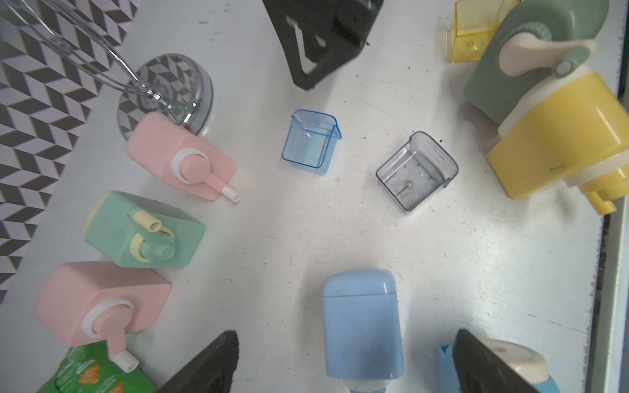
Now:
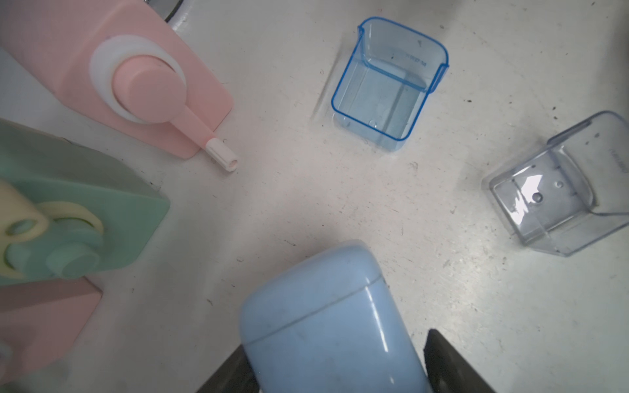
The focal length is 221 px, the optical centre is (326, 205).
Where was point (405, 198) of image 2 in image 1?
[334, 199]
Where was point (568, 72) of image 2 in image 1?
[418, 110]
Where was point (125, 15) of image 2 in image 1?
[184, 141]
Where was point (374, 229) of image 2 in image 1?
[318, 220]
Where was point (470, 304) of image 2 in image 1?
[379, 255]
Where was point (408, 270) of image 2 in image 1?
[340, 241]
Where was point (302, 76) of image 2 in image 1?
[272, 143]
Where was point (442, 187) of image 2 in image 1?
[354, 189]
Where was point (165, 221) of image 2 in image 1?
[204, 238]
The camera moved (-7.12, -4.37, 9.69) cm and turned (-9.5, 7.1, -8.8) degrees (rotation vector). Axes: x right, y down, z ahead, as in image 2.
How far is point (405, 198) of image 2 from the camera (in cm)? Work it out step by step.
Match in image 1: (334, 199)
Lens distortion: small
Without the rotation = (334, 199) rotated by (9.5, -7.1, 8.8) degrees = (310, 161)
Parallax in x = 310 - 405 = -95 px
Pixels from centre = 310 - 326 = -16 px
Depth = (focal length · move right - pixels from centre · move ahead) / parallax = (221 · (-7.12) - (-16) · 9.69) / (-95) = (-1573.52 - (-155.04)) / (-95) = -1418.48 / (-95) = 14.9 cm
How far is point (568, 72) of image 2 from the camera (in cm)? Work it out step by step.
Match in image 1: (418, 110)
Lens distortion: small, but non-square pixels can throw off triangulation
Estimated depth ≈ 14.9 cm
